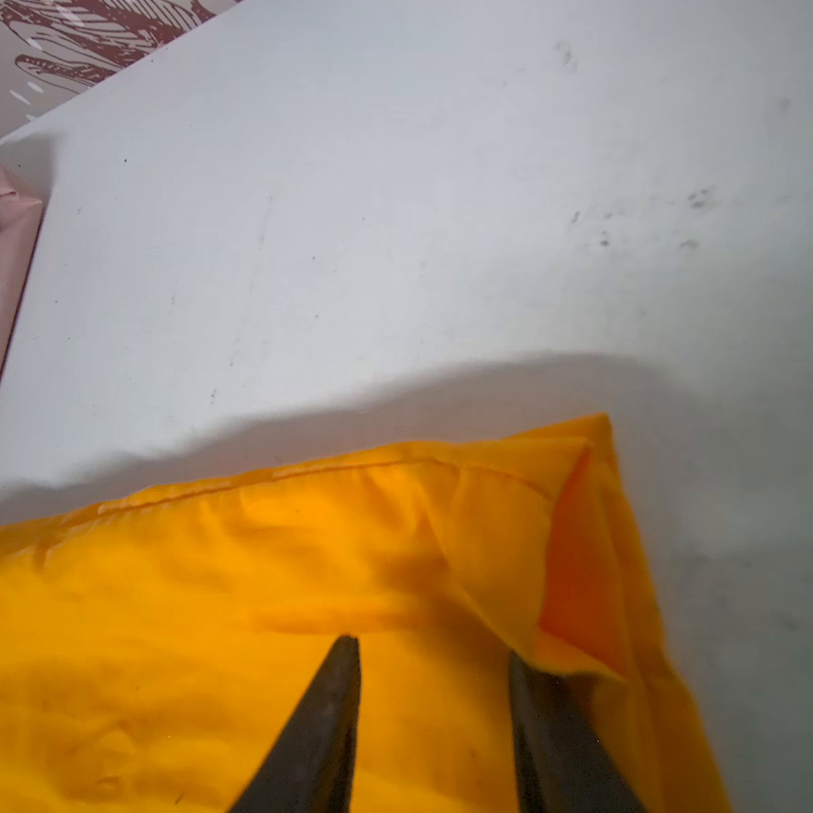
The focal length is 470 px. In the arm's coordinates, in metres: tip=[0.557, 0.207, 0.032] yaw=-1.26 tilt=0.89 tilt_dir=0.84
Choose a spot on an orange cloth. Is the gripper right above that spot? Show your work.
Orange cloth: at (91, 653)
Spot straight below the gripper: (453, 647)
Offset right in the picture ≈ -0.127 m
Offset up in the picture ≈ -0.013 m
Picture right, in the arm's axes = (cos(yaw), sin(yaw)) = (cos(-1.26), sin(-1.26)) = (0.306, -0.952)
Picture up, in the arm's axes = (-sin(yaw), cos(yaw)) = (0.952, 0.306)
Move = offset right × picture right + offset up × picture up = -0.127 × (0.306, -0.952) + (-0.013) × (0.952, 0.306) = (-0.051, 0.117) m
Target = tip + move = (0.557, 0.207) + (-0.051, 0.117) = (0.506, 0.324) m
Length of the move = √((-0.051)² + 0.117²) = 0.128 m
Lined up (within 0.02 m)? 0.128 ≥ 0.02, so no
